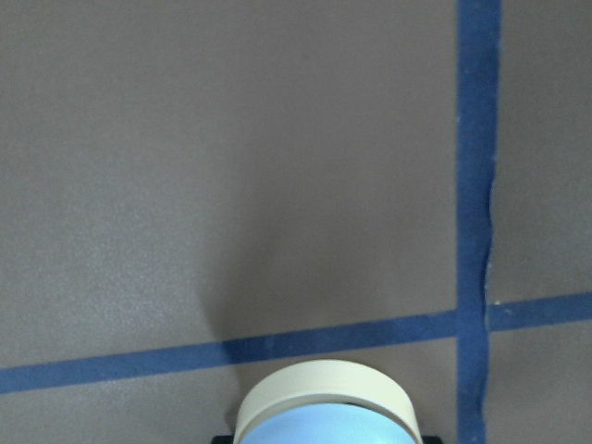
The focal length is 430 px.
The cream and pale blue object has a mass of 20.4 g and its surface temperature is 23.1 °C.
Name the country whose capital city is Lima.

Lima is the capital of Peru.

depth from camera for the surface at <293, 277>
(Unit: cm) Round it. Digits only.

13

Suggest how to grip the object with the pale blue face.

Gently, by its opposite sides.

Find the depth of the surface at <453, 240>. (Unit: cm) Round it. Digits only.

13

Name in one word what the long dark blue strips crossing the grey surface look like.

Tape

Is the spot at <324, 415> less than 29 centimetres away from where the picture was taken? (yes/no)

Yes

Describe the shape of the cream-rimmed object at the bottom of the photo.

The part of it in view has a rounded, curved outline.

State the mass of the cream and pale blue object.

The cream and pale blue object has a mass of 20.4 g.

